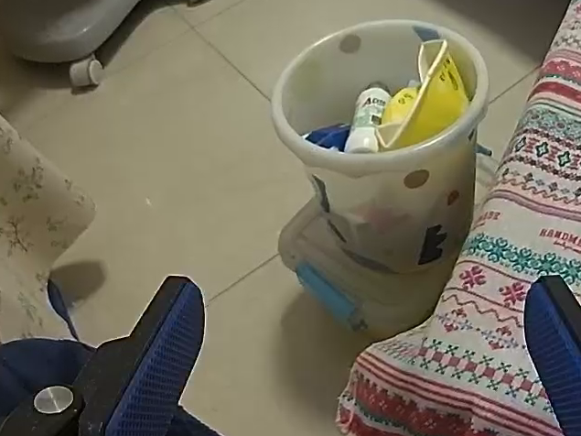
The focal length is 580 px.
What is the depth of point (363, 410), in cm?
34.2
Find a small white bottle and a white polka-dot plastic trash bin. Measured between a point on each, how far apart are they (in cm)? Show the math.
Small white bottle: at (371, 102), depth ≈ 51.2 cm
White polka-dot plastic trash bin: at (396, 209), depth ≈ 45.9 cm
Gap across the image ≈ 9.0 cm
Depth gap = 51.2 - 45.9 = 5.3 cm
Total distance = √(gap across the image² + depth gap²) = √(9.0² + 5.3²) = 10.4 cm
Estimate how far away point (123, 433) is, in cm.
6.3
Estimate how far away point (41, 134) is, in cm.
89.2
